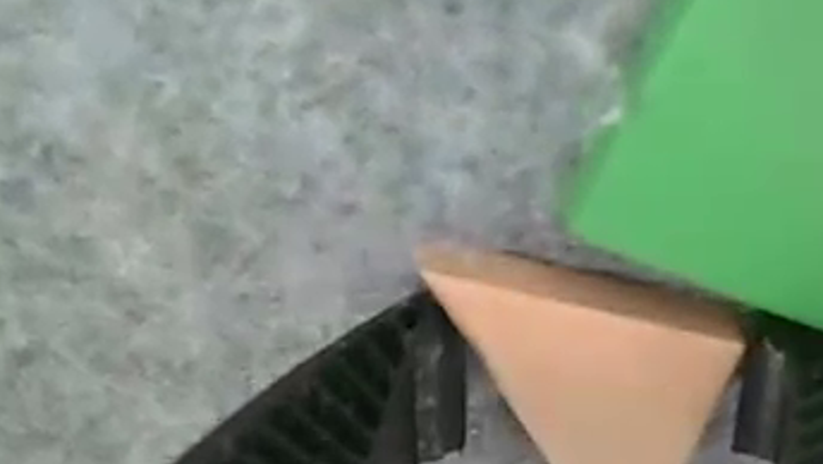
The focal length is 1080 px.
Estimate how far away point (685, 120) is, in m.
0.097
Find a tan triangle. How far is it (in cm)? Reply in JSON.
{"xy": [599, 379], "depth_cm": 11.3}
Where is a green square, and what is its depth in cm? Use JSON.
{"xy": [812, 139], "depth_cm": 9.7}
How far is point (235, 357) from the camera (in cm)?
12.1
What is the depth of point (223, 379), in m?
0.122
